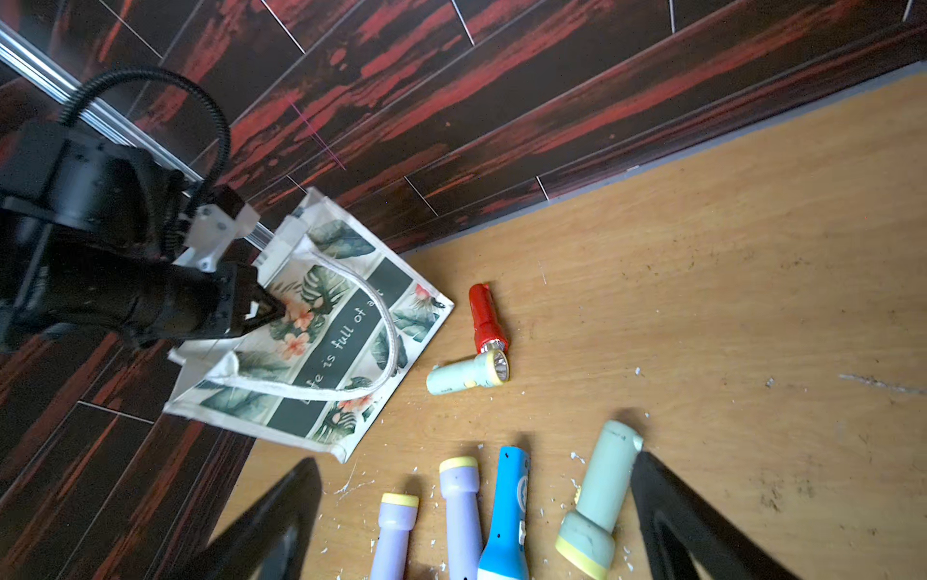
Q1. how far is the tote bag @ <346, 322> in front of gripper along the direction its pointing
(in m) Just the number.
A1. 0.328

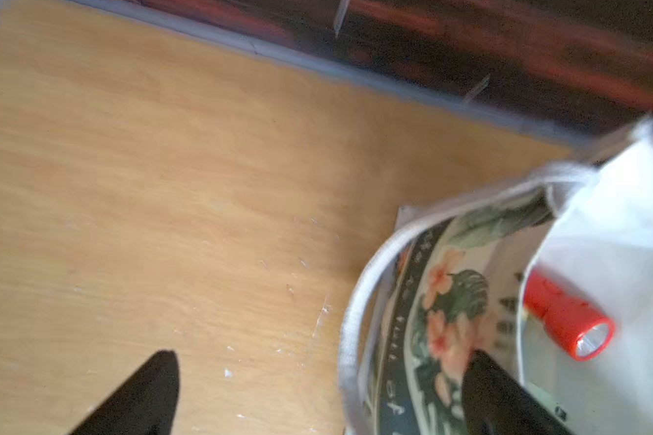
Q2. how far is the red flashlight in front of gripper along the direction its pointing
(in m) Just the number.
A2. 0.145

